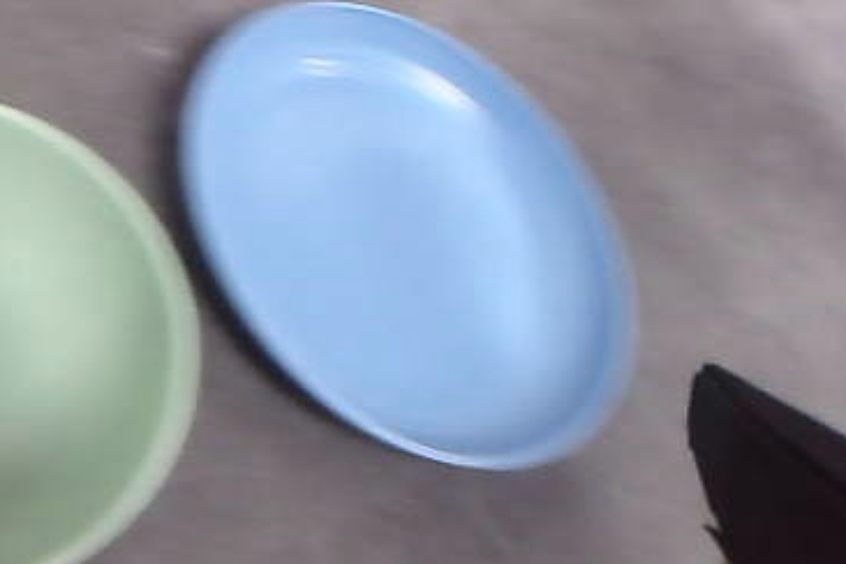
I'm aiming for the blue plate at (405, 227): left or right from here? right
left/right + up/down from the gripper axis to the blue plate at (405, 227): right by 4.0 cm / down by 10.9 cm
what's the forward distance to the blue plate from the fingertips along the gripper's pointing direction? 28.6 cm
